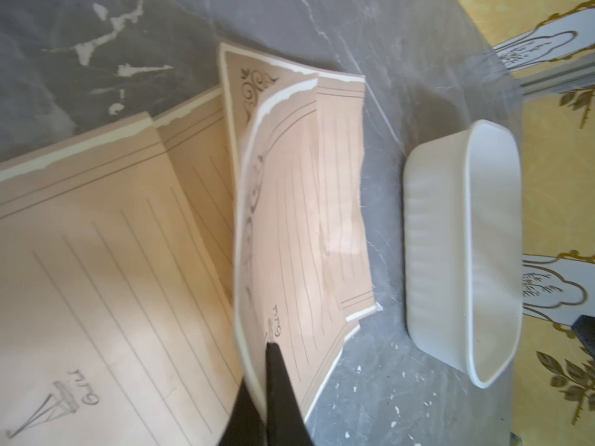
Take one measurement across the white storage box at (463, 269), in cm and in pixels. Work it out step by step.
Actual size: about 20.1 cm
Edge pixels: (460, 132), (466, 372)
Size in the image = sqrt((466 - 460)^2 + (372 - 132)^2) = 240 px
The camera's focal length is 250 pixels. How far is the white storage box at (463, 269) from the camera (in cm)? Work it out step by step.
Distance = focal length * actual size / size in the image = 250 * 20.1 / 240 = 20.9 cm
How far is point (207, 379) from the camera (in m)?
0.142
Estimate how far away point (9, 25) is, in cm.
10.8
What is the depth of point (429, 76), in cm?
31.3
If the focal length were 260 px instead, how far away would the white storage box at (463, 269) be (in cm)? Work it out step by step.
Distance = focal length * actual size / size in the image = 260 * 20.1 / 240 = 21.8 cm
